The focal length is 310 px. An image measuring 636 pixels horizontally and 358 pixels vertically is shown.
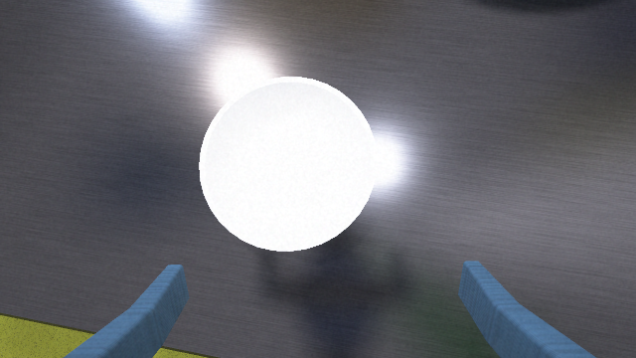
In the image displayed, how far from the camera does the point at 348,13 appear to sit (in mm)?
192

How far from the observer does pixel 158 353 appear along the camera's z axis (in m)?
0.98

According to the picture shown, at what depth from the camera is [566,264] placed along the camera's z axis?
16.0 cm

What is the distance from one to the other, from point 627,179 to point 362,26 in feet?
0.54

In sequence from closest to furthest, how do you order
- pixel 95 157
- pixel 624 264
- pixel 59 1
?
pixel 624 264
pixel 95 157
pixel 59 1

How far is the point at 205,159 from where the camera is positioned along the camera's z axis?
6.45 inches

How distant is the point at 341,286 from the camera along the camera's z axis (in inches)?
6.47

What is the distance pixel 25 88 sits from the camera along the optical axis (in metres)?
0.20

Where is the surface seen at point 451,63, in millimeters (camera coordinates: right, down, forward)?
(77, -67, 182)

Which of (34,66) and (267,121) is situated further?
(34,66)

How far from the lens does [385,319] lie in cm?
16.0

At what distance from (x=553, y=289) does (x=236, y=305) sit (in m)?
0.16

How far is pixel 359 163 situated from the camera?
0.541 feet

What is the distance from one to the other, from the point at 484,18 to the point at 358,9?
0.07m

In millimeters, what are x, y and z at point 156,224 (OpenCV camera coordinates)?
(-90, 25, 176)

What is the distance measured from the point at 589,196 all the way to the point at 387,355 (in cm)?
13.4

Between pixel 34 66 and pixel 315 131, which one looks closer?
pixel 315 131
